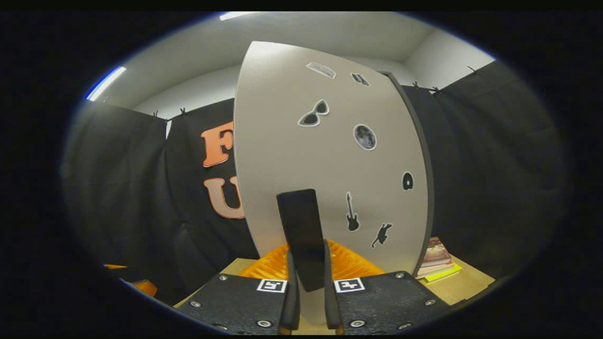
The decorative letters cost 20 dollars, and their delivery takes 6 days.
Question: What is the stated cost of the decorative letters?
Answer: 20 dollars

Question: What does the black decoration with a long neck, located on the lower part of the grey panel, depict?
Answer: It depicts an electric guitar.

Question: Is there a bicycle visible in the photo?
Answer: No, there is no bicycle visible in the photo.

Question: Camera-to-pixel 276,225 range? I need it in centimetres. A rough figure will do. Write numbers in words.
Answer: thirteen centimetres

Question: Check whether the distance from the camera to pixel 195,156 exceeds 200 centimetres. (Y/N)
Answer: N

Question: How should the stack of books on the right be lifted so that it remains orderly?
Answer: Support it firmly from underneath.

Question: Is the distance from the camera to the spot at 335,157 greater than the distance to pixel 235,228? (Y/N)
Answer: N

